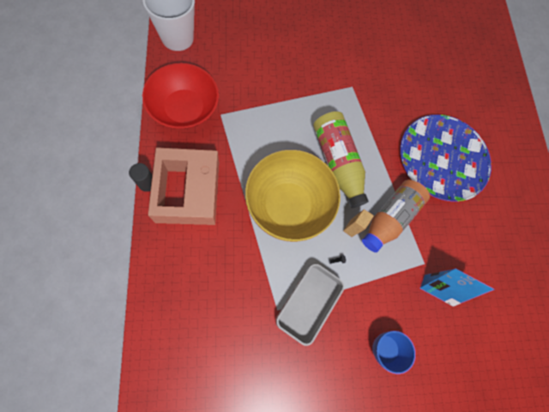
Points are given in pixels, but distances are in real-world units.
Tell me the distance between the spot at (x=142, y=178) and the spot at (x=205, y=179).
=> 0.090m.
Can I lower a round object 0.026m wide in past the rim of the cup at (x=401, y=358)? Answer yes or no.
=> Yes.
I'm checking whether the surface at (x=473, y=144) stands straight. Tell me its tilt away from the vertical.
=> 69°.
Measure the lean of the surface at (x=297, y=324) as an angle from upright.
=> 90°.
